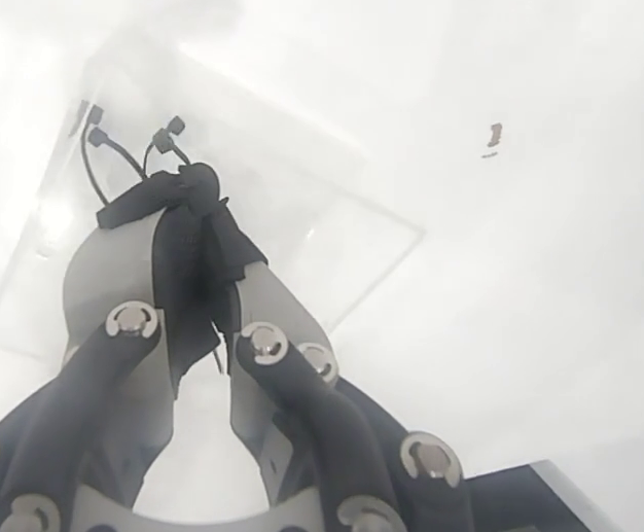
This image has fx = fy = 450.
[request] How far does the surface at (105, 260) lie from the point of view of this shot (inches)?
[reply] about 4.0 inches
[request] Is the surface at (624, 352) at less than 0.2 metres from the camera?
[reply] no
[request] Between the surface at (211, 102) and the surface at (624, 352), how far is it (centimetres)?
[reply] about 21.9 centimetres
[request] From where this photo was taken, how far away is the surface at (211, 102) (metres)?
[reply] about 0.134 metres
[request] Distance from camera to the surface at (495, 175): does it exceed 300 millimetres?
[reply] no
